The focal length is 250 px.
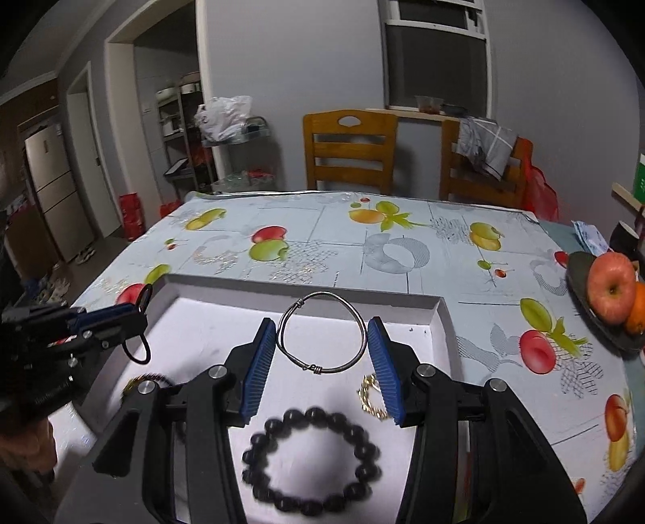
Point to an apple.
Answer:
[611, 288]

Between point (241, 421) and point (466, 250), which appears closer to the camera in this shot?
point (241, 421)

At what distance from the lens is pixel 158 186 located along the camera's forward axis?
2.00 m

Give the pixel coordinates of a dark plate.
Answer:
(581, 282)

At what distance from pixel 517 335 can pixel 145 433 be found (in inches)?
11.27

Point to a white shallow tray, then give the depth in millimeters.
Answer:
[435,319], 192 millimeters

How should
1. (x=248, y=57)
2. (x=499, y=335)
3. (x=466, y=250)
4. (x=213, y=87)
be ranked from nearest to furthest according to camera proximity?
(x=499, y=335) < (x=466, y=250) < (x=248, y=57) < (x=213, y=87)

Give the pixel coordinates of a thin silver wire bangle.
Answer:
(323,335)

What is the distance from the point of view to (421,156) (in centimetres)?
101.4

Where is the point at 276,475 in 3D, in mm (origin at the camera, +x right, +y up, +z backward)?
(-29, -139, -118)

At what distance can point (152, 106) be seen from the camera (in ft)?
5.25

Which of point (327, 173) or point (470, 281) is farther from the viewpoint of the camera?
point (327, 173)

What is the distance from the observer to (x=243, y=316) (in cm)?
23.7

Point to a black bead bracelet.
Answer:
(313, 460)

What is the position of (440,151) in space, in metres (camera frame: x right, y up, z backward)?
(0.554, 0.521, -0.965)

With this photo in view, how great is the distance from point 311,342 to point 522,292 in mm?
259

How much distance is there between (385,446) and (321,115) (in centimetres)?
112.8

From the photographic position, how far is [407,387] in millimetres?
72

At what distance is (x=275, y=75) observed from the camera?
3.070 ft

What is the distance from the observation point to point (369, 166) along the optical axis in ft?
3.44

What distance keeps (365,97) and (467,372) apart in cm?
113.8

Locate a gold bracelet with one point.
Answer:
[371,397]

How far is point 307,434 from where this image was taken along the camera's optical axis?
144 millimetres
